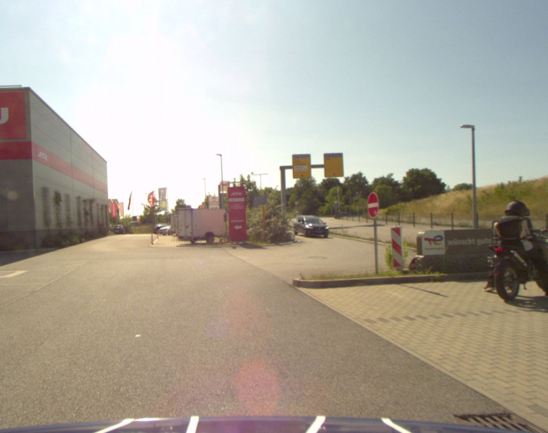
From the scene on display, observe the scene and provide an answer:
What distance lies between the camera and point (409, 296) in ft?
26.7

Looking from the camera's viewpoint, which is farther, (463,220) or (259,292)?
(463,220)

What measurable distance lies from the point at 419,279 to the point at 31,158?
19.8 metres

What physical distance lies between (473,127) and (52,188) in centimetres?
2237

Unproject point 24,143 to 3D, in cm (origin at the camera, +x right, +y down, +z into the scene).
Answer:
(-1407, -417, 1864)

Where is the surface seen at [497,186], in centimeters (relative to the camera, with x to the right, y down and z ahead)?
(2319, -316, 4685)

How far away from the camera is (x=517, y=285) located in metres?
7.12

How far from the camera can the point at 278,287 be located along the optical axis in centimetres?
910

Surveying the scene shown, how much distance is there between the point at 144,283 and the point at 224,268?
3.59 meters

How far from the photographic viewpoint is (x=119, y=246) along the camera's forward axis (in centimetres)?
2265

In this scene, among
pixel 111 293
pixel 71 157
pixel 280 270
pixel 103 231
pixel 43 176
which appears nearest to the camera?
pixel 111 293

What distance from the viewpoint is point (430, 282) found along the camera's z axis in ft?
29.6

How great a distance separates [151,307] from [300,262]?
8.65m

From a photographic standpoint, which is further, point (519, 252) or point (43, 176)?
point (43, 176)

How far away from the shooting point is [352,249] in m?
21.3

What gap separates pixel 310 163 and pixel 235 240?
27.0m

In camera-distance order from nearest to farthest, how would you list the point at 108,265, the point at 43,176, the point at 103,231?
1. the point at 108,265
2. the point at 43,176
3. the point at 103,231

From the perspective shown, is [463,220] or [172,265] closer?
[172,265]

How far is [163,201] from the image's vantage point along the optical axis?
61808mm

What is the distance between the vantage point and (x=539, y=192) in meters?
41.4

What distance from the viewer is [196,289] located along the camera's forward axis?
8860 mm

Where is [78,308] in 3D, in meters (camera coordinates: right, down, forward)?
(-3.94, 1.85, 6.77)

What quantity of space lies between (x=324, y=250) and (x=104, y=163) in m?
30.8
